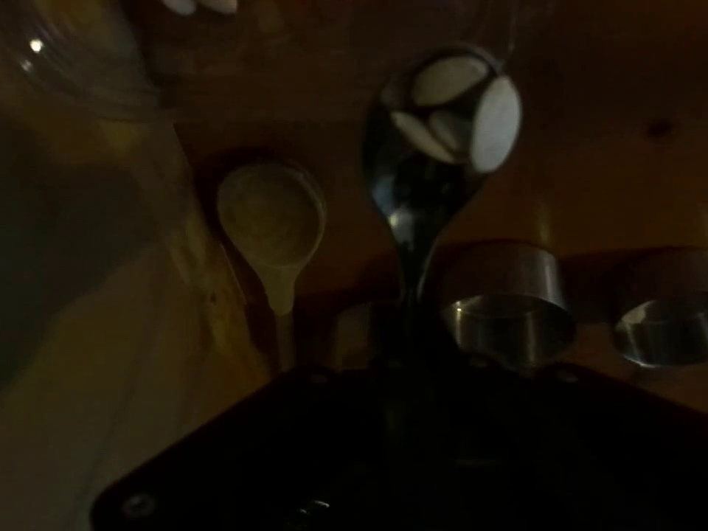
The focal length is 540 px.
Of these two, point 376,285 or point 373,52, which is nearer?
point 373,52

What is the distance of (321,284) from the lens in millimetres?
318

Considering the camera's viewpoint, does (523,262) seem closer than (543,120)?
No

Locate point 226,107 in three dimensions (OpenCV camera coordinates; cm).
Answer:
(-5.5, -6.7, 22.7)

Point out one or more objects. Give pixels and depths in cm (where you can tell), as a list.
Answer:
- pale spoon-shaped utensil [271,214]: 26.3 cm
- shiny spoon [405,188]

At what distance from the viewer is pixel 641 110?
0.699ft

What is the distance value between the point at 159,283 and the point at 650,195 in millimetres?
217

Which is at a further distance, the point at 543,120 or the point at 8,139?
the point at 543,120

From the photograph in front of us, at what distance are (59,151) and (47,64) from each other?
2.6 centimetres

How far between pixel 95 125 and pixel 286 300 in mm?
163

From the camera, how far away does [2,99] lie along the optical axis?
145 millimetres

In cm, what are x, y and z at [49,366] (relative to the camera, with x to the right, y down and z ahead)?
(-9.8, 3.3, 16.7)

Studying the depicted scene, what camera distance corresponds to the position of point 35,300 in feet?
0.53

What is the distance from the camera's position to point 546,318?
294 mm

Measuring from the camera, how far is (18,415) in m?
0.15

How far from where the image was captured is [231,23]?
198 mm

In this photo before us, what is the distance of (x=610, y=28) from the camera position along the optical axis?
19.0cm

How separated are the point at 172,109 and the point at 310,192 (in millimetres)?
70
